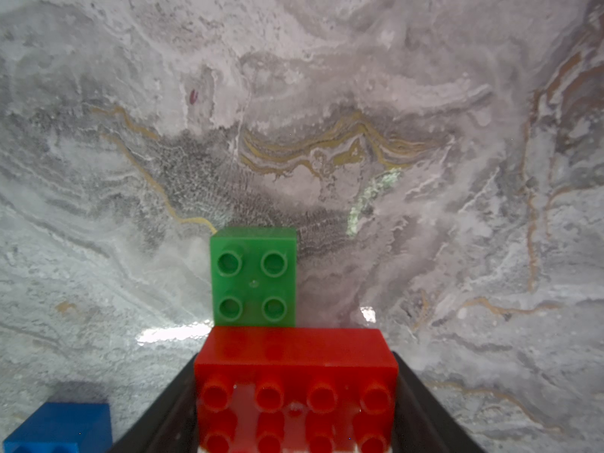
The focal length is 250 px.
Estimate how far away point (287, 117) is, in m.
0.104
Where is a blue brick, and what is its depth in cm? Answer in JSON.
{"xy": [67, 427], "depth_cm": 11.5}
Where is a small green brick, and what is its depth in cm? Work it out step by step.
Position in the image: (253, 253)
Edges: (211, 276), (295, 277)
Size in the image = sqrt((295 - 211)**2 + (277 - 276)**2) = 84 px
Physical size ~ 3.1 cm
Distance from the camera = focal length * physical size / size in the image = 250 * 3.1 / 84 = 9.2 cm
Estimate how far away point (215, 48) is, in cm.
10.0
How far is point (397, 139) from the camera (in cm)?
10.5
